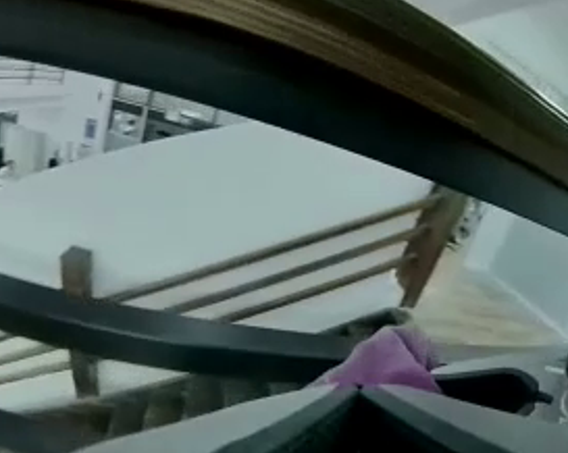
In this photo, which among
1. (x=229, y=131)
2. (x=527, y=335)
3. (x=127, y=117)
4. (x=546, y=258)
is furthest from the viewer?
(x=127, y=117)

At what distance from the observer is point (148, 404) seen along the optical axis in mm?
1801

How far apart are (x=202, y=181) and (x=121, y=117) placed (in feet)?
22.106

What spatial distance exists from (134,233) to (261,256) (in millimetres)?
712

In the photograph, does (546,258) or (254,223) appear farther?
(546,258)

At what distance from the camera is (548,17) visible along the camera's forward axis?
2152 mm

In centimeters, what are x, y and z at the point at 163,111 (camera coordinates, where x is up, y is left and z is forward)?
(265.0, 285.5, 712.5)

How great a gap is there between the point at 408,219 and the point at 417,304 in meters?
0.700

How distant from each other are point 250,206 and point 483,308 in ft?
7.001

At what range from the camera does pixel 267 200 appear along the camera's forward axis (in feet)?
5.588

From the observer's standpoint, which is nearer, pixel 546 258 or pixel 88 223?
pixel 88 223

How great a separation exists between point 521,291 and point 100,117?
331.53 inches

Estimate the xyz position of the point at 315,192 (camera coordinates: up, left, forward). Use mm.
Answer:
(189, -167, 1705)

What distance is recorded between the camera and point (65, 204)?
5.409 ft

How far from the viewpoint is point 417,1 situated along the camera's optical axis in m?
2.312

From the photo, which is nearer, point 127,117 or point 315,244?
point 315,244

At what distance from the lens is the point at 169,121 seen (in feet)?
23.667

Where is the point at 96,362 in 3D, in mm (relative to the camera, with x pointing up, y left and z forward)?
(-897, 1296, 1962)

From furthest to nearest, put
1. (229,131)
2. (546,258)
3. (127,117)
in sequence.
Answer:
(127,117) → (546,258) → (229,131)

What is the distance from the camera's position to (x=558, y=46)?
226.3 cm

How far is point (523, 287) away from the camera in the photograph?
2736mm

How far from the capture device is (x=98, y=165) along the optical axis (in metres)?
1.603

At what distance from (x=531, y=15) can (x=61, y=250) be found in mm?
4328
